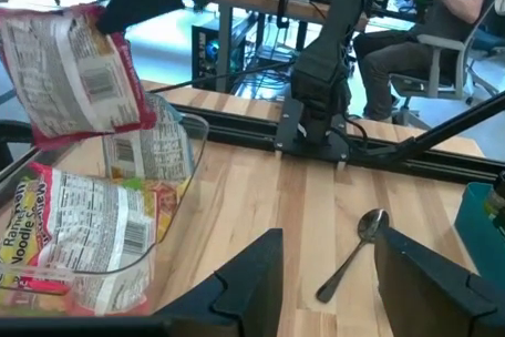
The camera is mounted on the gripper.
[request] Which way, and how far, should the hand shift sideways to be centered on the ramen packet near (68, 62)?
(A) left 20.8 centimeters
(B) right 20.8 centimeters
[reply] (A)
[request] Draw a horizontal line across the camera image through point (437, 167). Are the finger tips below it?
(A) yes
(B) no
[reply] (A)
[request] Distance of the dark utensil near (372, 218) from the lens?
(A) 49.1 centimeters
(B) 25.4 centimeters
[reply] (A)
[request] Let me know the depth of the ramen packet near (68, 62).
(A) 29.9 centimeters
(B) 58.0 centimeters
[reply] (A)
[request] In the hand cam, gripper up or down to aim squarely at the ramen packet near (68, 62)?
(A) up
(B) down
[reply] (A)
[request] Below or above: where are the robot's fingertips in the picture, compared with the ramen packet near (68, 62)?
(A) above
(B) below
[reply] (B)
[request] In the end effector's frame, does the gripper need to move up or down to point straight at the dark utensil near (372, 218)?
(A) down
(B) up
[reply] (A)
